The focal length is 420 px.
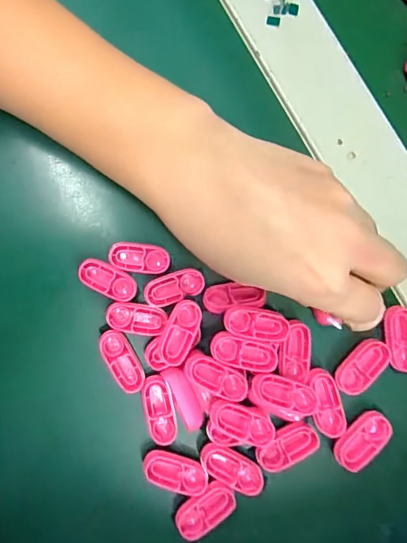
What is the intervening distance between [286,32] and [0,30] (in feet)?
0.577

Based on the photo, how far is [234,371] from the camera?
0.793ft

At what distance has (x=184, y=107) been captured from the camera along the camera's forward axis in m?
0.174

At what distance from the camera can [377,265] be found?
0.659ft

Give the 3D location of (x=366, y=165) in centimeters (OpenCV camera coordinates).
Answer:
(9.5, -6.8, 26.6)

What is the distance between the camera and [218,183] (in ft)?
0.591

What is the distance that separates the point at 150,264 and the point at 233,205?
7.5 centimetres

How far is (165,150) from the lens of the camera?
0.173 m

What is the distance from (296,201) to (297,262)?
0.083 feet

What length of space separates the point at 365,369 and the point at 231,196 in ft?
0.454

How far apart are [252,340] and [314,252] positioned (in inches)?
2.88

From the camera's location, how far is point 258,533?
28.7 cm

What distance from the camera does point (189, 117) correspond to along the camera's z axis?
6.88 inches

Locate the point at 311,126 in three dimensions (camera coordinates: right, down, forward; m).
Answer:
(0.063, -0.091, 0.257)

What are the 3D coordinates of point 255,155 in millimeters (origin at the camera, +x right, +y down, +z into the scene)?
(22, -54, 186)

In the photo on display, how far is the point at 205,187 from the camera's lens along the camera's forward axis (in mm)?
181

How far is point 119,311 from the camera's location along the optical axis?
239 mm

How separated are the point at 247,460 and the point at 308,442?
0.034 meters
